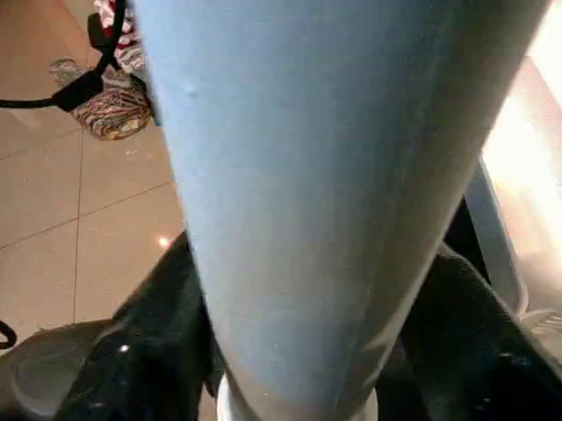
Input: Give me the depth of point (500, 151).
1) 23.2 centimetres 2) 37.8 centimetres
Output: 1
Input: Which object has the greater depth, point (495, 347) or point (519, 245)?
1) point (495, 347) 2) point (519, 245)
Output: 2
Input: Looking at this photo, what's the depth of point (139, 323)?
1) 3.4 centimetres 2) 11.6 centimetres 3) 6.3 centimetres 4) 1.8 centimetres
Output: 3
